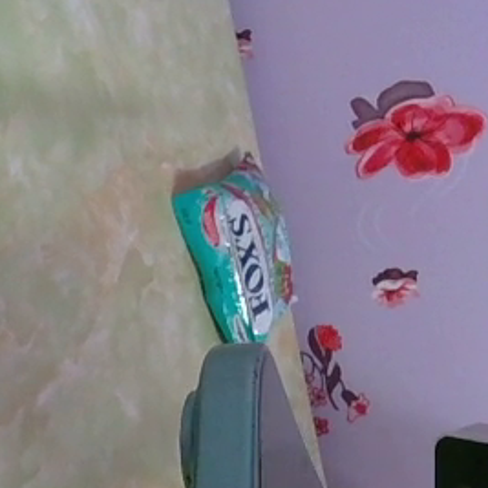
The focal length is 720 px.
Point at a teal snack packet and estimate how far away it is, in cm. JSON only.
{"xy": [229, 220], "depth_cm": 48.5}
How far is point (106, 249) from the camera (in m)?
0.384
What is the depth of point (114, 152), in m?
0.405
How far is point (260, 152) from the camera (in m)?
0.687
